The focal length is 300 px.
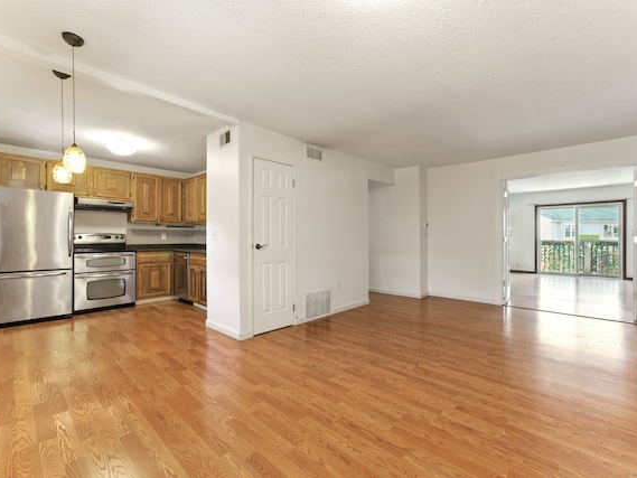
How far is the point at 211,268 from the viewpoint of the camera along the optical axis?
4.01 m

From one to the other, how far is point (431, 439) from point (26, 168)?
19.4 feet

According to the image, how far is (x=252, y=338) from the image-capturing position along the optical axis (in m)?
3.55

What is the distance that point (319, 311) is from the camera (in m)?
4.46

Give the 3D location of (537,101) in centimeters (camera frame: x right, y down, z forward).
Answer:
(217, -136, 295)

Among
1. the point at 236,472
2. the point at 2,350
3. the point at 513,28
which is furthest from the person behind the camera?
the point at 2,350

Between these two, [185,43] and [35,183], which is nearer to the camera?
[185,43]

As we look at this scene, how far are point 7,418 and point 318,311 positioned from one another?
10.3 ft

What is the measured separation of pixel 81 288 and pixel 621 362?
262 inches

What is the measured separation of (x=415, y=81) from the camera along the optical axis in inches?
102

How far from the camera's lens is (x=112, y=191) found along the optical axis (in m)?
5.15

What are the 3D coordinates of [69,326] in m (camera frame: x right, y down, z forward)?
(-3.25, 1.15, 4.07)

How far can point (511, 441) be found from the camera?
172 cm

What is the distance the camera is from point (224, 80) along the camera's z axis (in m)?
2.63

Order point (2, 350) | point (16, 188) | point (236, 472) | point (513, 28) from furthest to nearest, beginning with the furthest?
1. point (16, 188)
2. point (2, 350)
3. point (513, 28)
4. point (236, 472)

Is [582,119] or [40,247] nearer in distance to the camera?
[582,119]

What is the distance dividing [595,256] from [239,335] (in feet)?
33.5

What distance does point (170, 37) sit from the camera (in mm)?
2057

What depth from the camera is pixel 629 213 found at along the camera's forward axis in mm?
7905

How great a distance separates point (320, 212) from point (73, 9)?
10.5 ft

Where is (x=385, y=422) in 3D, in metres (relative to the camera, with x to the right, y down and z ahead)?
(0.43, 1.16, 1.92)

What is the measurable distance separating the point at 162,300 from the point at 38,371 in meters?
2.94

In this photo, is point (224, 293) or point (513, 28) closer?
point (513, 28)
